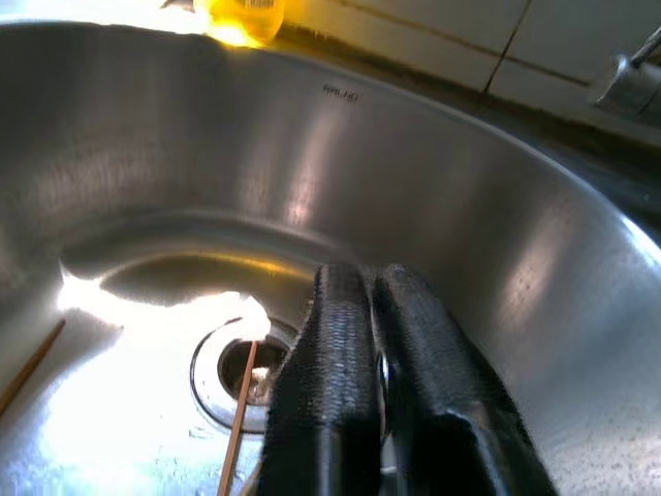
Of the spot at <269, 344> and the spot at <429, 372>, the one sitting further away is the spot at <269, 344>.
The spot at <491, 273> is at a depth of 0.340 metres.
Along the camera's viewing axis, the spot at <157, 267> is 0.388 metres out.
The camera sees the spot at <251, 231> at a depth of 0.418 metres.
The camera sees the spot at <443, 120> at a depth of 0.327 metres.
